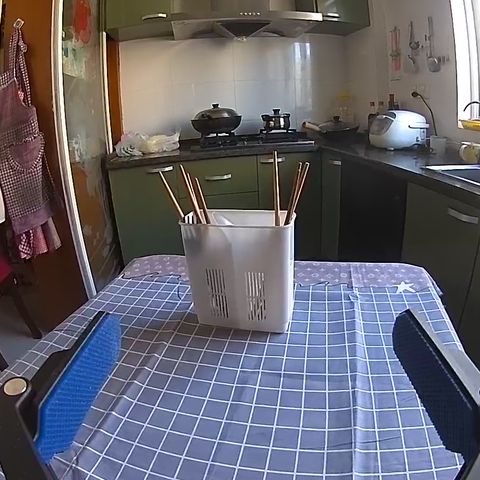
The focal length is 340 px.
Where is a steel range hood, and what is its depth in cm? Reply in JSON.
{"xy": [241, 12], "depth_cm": 175.3}
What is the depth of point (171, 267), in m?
0.68
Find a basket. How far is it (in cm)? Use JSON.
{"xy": [241, 266], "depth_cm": 42.5}
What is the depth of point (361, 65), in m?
2.21
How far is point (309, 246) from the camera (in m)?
2.23
